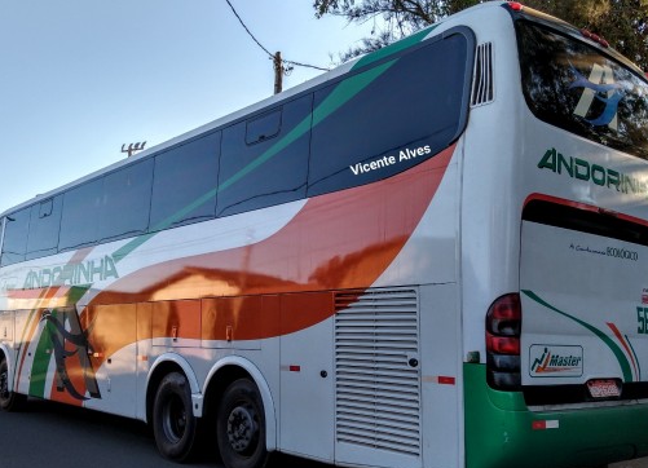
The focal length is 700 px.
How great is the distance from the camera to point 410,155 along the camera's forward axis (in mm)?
5624

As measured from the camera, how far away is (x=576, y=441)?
5.12 metres

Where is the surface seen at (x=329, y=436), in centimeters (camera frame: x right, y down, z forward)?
(4, 175, 599)

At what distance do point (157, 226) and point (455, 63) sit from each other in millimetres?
4755

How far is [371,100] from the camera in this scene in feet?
20.2

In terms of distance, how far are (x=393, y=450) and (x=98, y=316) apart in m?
5.92

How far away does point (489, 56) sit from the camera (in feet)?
17.3

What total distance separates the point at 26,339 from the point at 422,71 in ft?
30.3

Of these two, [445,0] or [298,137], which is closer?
[298,137]

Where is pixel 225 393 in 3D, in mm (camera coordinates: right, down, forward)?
(-1052, 1710, 7428)

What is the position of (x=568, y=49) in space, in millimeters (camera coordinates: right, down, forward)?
(2034, -1532, 5849)

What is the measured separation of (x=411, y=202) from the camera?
18.1 feet

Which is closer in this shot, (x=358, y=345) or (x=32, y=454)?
(x=358, y=345)

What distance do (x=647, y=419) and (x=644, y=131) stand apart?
102 inches

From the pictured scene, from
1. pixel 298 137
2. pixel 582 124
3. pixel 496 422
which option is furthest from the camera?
pixel 298 137

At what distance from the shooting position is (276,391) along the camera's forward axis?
21.9ft

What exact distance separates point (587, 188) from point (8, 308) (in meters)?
11.0

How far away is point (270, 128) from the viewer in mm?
7336

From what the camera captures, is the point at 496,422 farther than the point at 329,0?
No

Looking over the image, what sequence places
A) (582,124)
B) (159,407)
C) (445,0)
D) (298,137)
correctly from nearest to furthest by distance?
(582,124), (298,137), (159,407), (445,0)

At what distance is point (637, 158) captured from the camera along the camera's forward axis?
6.19 meters

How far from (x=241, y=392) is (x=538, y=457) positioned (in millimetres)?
3321

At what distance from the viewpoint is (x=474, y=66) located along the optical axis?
534 centimetres
